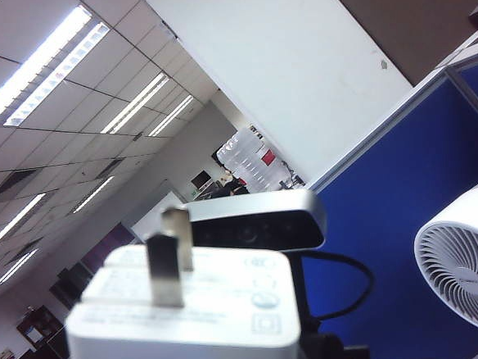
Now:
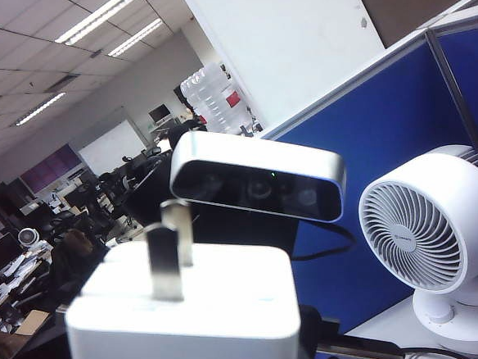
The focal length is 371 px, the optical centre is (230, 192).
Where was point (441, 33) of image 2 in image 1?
[461, 68]
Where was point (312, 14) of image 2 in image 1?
[331, 66]
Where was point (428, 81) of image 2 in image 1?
[458, 116]
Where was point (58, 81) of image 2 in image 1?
[107, 167]
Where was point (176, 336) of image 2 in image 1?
moved
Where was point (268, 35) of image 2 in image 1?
[292, 93]
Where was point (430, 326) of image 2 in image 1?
out of view
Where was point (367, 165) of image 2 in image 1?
[414, 208]
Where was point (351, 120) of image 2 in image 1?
[387, 166]
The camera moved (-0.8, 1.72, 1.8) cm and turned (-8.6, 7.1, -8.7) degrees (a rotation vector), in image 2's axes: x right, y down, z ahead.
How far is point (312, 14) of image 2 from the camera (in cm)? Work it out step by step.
Match in image 1: (331, 66)
Lens distortion: small
With the camera's turn undone = (331, 66) rotated by (8.6, -7.1, 8.7) degrees = (310, 19)
Disparity in y = 19 - 14 = 5 px, too small to triangulate
Estimated depth: about 210.6 cm
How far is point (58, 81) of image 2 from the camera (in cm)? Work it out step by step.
Match in image 1: (107, 167)
Lens distortion: small
With the camera's turn undone = (107, 167) rotated by (8.6, -7.1, 8.7) degrees = (60, 84)
Disparity in y = 84 - 81 = 3 px, too small to triangulate
Estimated depth: about 568.9 cm
